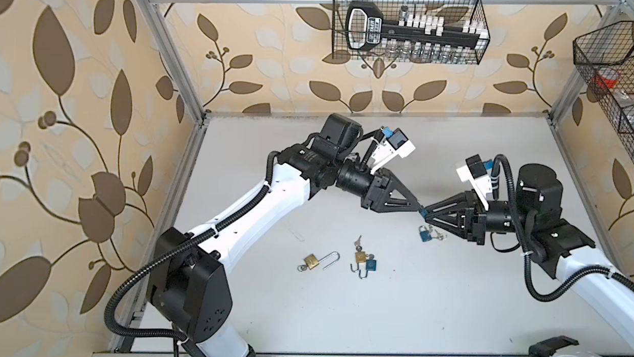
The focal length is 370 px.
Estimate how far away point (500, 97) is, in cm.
121.1
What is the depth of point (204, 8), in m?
0.986
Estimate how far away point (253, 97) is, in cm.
120.7
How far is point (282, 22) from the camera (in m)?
1.014
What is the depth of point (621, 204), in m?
0.971
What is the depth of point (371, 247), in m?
0.944
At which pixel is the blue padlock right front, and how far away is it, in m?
(424, 236), 0.953 m
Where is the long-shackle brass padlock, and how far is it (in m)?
(311, 261), 0.910 m
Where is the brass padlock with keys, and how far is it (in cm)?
(360, 256), 91.7 cm
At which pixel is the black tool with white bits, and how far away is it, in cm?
(367, 29), 86.3 cm
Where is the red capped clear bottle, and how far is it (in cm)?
(606, 78), 89.1 cm
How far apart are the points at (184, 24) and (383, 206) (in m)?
0.772
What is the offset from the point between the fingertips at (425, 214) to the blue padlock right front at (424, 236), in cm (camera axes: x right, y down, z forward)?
4.6, 9.7, 25.1
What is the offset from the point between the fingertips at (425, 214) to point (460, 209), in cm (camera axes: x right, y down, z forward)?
5.3, -1.5, -4.5
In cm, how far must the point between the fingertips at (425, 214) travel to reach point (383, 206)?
9.4
